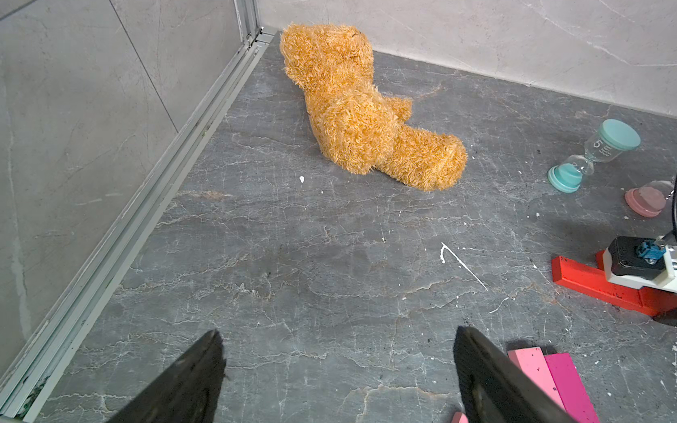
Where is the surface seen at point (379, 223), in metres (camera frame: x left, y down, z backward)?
(-0.052, 0.013, -0.345)

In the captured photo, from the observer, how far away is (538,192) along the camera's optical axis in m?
0.39

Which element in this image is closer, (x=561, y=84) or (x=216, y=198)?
(x=216, y=198)

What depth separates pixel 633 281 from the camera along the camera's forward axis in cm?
26.7

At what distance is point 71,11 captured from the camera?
0.26 metres

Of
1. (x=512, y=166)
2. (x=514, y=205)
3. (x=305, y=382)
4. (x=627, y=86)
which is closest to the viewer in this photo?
(x=305, y=382)

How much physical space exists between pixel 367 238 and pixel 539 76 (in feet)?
1.61

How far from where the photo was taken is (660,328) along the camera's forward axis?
1.023ft

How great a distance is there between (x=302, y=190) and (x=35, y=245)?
0.28 metres

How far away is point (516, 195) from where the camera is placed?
1.255 feet

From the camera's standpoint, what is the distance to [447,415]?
25.9 cm

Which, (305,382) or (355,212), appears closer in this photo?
(305,382)

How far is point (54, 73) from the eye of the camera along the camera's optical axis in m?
0.26

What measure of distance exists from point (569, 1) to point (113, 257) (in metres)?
0.75

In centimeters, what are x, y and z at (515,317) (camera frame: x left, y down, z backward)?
(-19.7, 11.0, -30.5)

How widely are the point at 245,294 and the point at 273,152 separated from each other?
186 millimetres

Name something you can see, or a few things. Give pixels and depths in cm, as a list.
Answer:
- teal hourglass [594,154]: 34.5 cm

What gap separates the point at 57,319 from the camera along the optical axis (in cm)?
31.0
